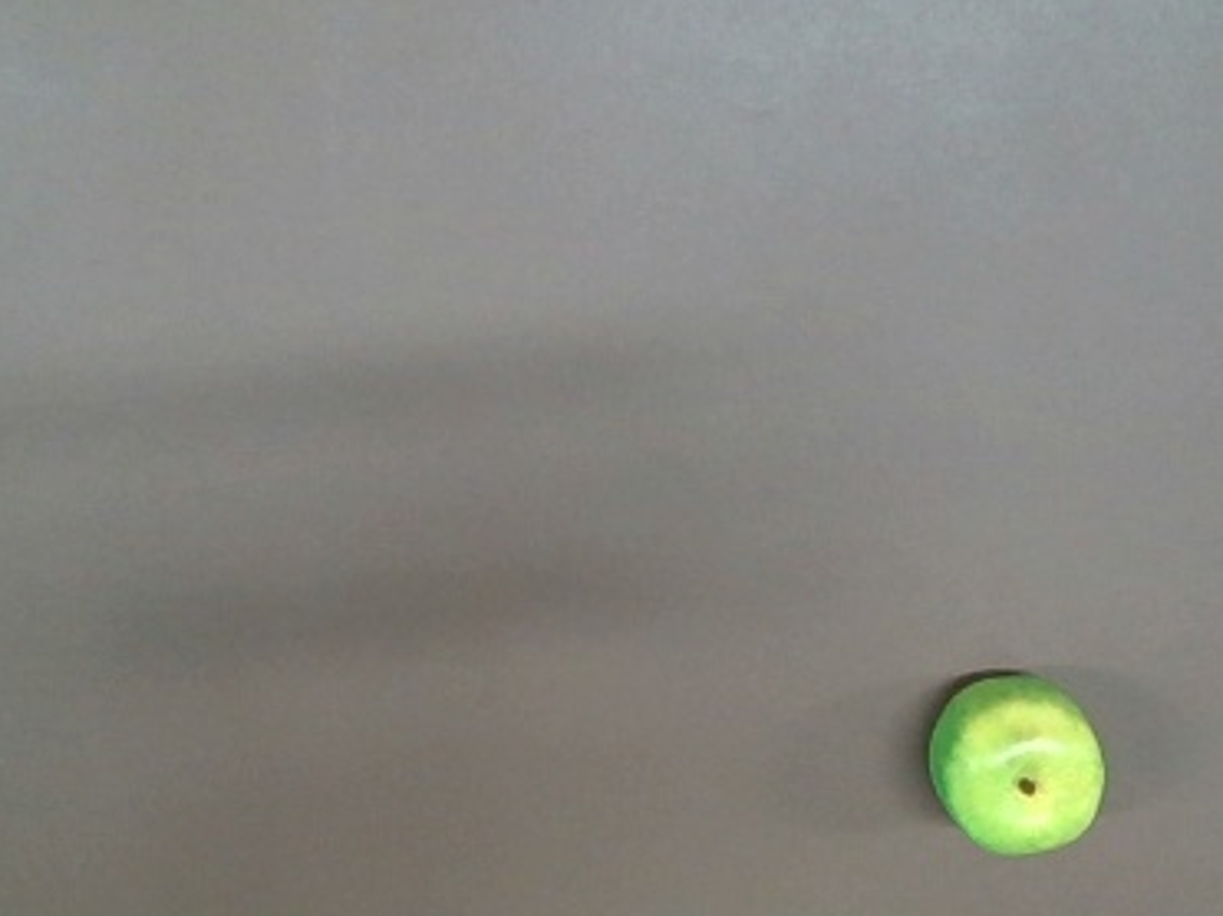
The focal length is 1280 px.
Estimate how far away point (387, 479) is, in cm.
61.1
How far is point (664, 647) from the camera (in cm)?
63.2
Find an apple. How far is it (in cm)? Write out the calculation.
Position in the image: (1010, 749)
Endpoints: (1016, 673), (1016, 855)
Span in pixels = 855 - 673 = 182 px
Actual span ~ 8.3 cm
Distance = focal length * actual span / span in pixels = 1280 * 8.3 / 182 = 58.4 cm
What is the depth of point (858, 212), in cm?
57.1
